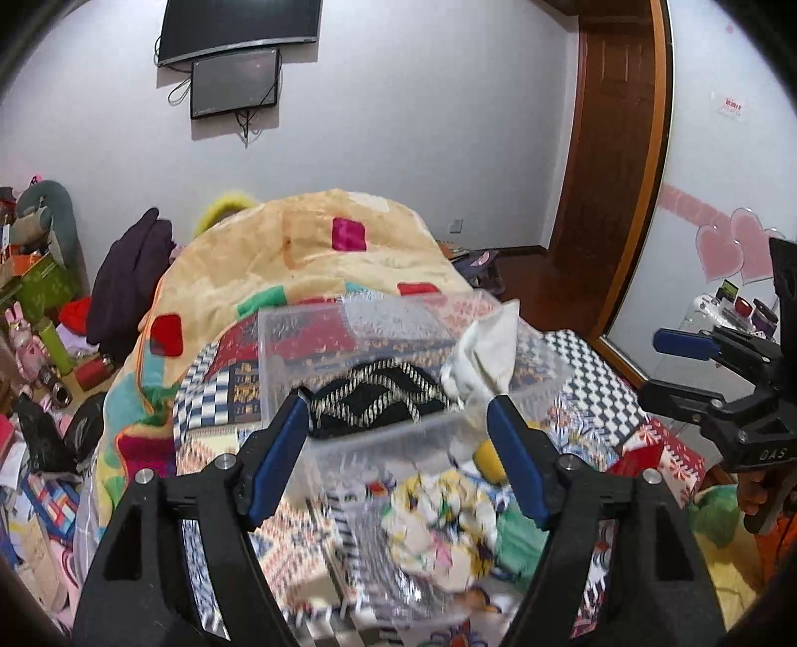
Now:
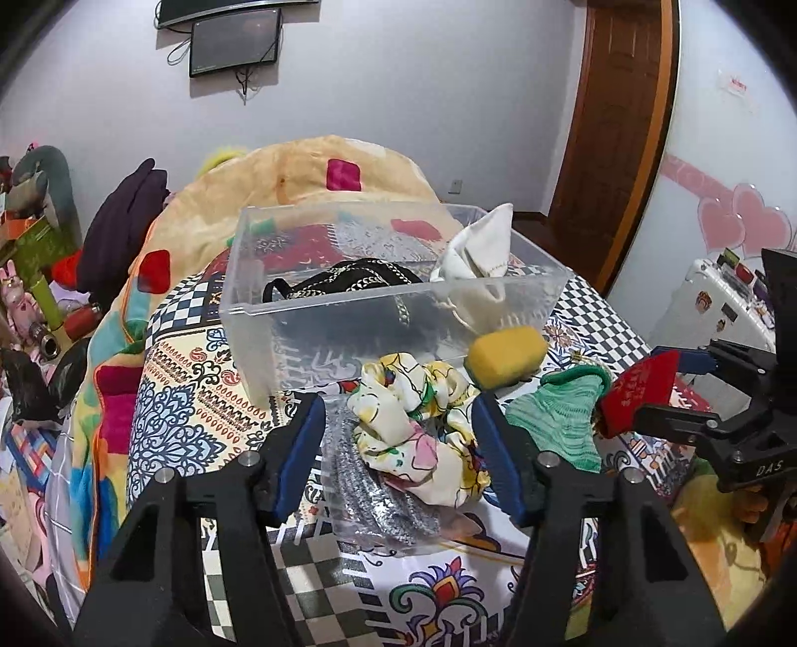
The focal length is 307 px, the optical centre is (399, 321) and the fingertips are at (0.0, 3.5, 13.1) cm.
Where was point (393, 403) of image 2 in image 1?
[418, 523]
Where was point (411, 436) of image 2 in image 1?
[432, 546]
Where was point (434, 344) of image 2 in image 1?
[446, 440]
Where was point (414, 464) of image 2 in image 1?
[435, 566]
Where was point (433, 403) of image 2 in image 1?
[448, 513]
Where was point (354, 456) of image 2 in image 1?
[386, 558]
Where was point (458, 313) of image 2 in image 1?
[468, 414]
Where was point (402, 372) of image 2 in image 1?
[422, 493]
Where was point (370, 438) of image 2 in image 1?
[400, 550]
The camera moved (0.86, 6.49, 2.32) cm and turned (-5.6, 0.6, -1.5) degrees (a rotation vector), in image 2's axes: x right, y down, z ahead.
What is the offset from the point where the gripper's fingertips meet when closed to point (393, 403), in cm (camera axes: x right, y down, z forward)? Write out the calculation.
Match in image 1: (418, 523)
Lens distortion: too large to triangulate
Depth by eye ≈ 13.1 cm
Right of the camera = (x − centre x) × depth ÷ focal length = (393 − 399) × 13.1 ÷ 307 = -0.3 cm
Down from the camera = (y − centre y) × depth ÷ focal length = (403 − 321) × 13.1 ÷ 307 = 3.5 cm
Offset = (right, down, depth) − fingertips = (-0.3, 3.5, 13.1) − (0.0, 3.5, 13.1) = (-0.3, 0.0, 0.0) cm
Between the fingers? yes
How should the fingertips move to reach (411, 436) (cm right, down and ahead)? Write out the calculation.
Match in image 1: (432, 546)
Lens distortion: too large to triangulate
Depth by eye ≈ 13.0 cm
Right of the camera ≈ 0.6 cm
Down from the camera ≈ 5.1 cm
Offset = (right, down, depth) − fingertips = (0.6, 5.1, 13.0) − (0.0, 3.5, 13.1) = (0.6, 1.6, -0.1) cm
Between the fingers? maybe
